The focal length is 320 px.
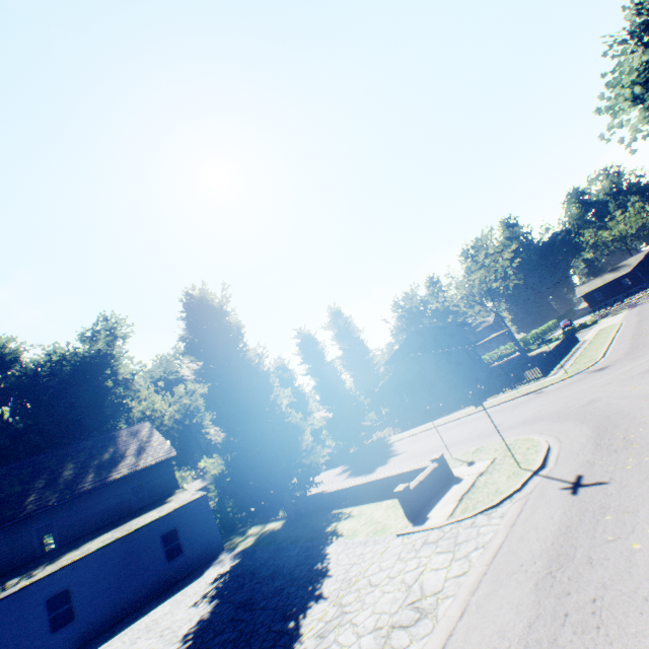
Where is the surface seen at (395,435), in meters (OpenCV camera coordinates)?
(6.99, 10.86, 31.75)

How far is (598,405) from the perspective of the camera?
1225cm

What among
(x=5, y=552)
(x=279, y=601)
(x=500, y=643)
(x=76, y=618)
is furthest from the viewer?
(x=5, y=552)

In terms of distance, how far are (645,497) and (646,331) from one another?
73.5 ft

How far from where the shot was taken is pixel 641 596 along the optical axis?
4.29 m

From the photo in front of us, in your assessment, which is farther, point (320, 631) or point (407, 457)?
point (407, 457)

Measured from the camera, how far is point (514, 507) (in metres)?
8.03

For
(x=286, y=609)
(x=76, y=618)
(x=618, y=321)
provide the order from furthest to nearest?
(x=618, y=321) → (x=76, y=618) → (x=286, y=609)

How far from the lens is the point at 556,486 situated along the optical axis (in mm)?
8055

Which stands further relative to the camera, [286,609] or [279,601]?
[279,601]

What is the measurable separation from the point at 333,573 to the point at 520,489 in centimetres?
582

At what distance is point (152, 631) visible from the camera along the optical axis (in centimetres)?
1209

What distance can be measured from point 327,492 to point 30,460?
2281 cm

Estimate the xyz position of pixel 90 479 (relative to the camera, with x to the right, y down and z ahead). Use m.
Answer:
(-15.96, 10.56, 22.16)

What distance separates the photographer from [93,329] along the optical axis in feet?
115

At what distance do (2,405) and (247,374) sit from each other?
3207 cm

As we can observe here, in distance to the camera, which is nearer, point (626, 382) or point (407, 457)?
point (626, 382)

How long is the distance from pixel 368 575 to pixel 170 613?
33.5ft

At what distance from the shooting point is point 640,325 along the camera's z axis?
2550 cm

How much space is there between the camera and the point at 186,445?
208 feet

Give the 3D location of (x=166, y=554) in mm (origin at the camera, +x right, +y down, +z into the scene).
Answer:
(-8914, 12984, 18344)

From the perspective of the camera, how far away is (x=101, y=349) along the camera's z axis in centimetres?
3562

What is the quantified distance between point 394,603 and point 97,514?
22.7m
